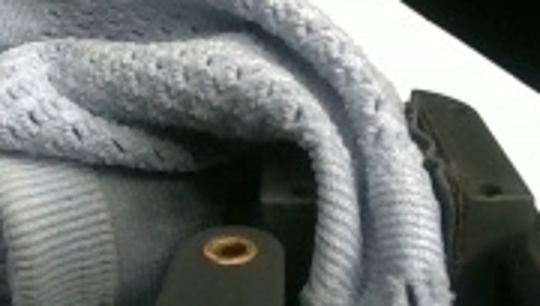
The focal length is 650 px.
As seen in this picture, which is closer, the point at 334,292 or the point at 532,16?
the point at 334,292

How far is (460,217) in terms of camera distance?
0.077 metres

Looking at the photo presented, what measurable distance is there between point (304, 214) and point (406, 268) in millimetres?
15

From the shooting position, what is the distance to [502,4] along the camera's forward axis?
0.989 m

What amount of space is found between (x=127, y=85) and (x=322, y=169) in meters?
0.028

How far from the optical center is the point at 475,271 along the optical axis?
7.7 cm

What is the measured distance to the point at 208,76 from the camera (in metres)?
0.083

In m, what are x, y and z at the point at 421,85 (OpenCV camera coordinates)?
(0.118, -0.052, 0.496)

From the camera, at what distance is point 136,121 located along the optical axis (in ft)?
0.300

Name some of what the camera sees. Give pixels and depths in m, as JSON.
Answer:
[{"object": "cloth", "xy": [13, 160], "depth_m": 0.088}]

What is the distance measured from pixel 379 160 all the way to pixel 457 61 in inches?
18.99

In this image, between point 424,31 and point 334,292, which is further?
point 424,31

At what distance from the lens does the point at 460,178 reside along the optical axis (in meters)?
0.081

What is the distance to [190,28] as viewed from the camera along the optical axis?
91 millimetres

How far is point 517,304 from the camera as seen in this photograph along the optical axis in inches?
2.85

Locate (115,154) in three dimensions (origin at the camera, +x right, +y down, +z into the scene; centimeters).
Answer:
(-2.1, 0.0, 9.1)

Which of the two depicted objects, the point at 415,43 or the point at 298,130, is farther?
the point at 415,43

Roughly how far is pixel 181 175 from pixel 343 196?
0.029 meters
